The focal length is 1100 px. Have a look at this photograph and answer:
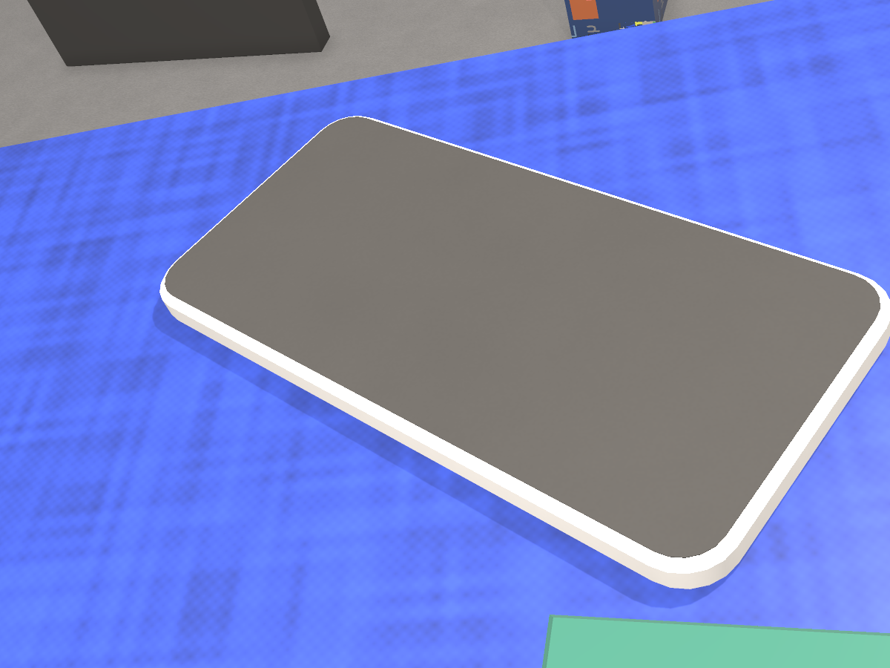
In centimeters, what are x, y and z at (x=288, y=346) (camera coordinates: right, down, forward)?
(-3.3, 0.3, 23.5)

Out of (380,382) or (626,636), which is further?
(380,382)

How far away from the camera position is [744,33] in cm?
28.1

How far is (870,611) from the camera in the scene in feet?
0.567

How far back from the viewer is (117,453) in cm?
23.8

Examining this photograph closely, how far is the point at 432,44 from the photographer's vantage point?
1.945 meters

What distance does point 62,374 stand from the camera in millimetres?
260

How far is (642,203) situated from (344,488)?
93 mm

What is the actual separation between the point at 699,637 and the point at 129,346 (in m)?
0.158

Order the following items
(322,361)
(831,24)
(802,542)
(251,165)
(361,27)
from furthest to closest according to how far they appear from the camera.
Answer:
(361,27) → (251,165) → (831,24) → (322,361) → (802,542)

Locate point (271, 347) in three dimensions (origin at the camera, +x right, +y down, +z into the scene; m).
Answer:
(-0.037, 0.003, 0.236)

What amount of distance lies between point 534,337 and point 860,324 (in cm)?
6.1

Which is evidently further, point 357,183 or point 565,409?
point 357,183

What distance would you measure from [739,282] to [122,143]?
191 millimetres

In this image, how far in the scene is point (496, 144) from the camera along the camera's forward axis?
0.276 metres

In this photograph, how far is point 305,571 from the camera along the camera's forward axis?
205mm

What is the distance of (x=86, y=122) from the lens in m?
2.071
